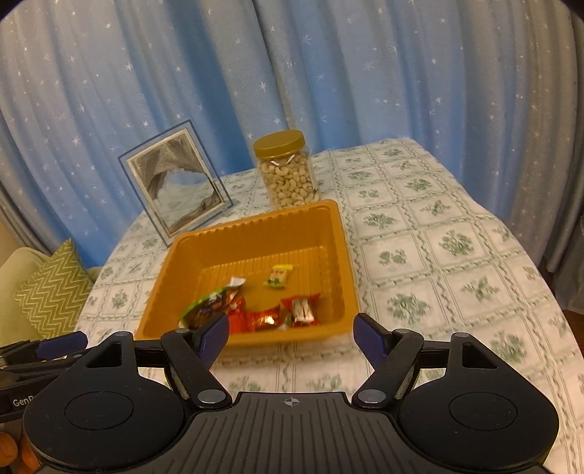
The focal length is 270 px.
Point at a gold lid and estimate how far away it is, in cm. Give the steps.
Location: (279, 143)
Edge pixels: (254, 151), (303, 137)
Apparent size = √((303 − 254)² + (151 − 137)²) = 51 px
True size ≈ 8.8 cm
Distance from the camera = focal length × true size ÷ apparent size = 270 × 8.8 ÷ 51 = 46.6 cm
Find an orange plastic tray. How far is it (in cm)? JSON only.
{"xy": [172, 277], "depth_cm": 38.4}
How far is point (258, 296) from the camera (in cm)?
37.8
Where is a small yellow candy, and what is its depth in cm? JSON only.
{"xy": [279, 275], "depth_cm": 38.0}
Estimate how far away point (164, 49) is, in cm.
53.7
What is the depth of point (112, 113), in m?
0.638
